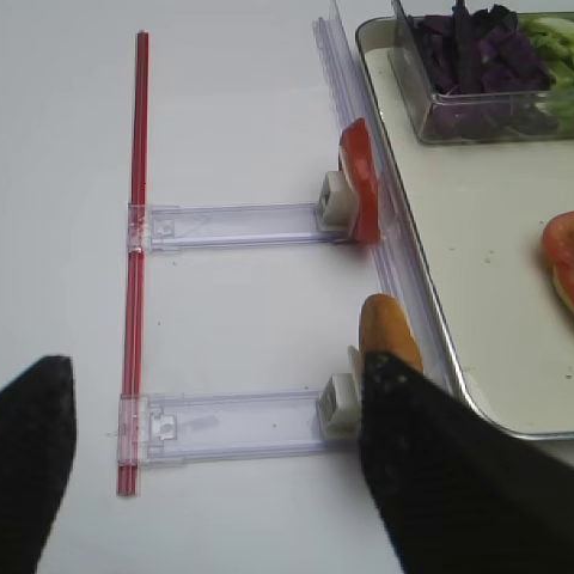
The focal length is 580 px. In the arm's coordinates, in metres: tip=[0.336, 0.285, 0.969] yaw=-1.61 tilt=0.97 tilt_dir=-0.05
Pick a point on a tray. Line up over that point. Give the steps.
Tray: at (521, 359)
Spot straight below the gripper: (208, 553)
Error right in the image ≈ 0.188 m
Error up in the image ≈ 0.102 m
Image right, in the arm's axes = (cos(yaw), sin(yaw)) = (cos(-1.61), sin(-1.61)) = (-0.039, -0.999)
Image up, in the arm's axes = (-sin(yaw), cos(yaw)) = (0.999, -0.039)
Move = error right × image right + error up × image up = 0.188 × (-0.039, -0.999) + 0.102 × (0.999, -0.039) = (0.095, -0.192) m
New position = tip + move = (0.336, 0.285) + (0.095, -0.192) = (0.431, 0.093) m
Distance to move = √(0.095² + (-0.192)²) = 0.214 m
Already lined up (within 0.02 m)? 0.214 ≥ 0.02, so no
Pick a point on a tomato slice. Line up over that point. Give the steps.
Tomato slice: at (358, 164)
Spot straight below the gripper: (208, 553)
Error right in the image ≈ 0.093 m
Error up in the image ≈ 0.208 m
Image right, in the arm's axes = (cos(yaw), sin(yaw)) = (cos(-1.61), sin(-1.61)) = (-0.039, -0.999)
Image up, in the arm's axes = (-sin(yaw), cos(yaw)) = (0.999, -0.039)
Move = error right × image right + error up × image up = 0.093 × (-0.039, -0.999) + 0.208 × (0.999, -0.039) = (0.204, -0.101) m
New position = tip + move = (0.336, 0.285) + (0.204, -0.101) = (0.540, 0.184) m
Distance to move = √(0.204² + (-0.101)²) = 0.228 m
Already lined up (within 0.02 m)? 0.228 ≥ 0.02, so no
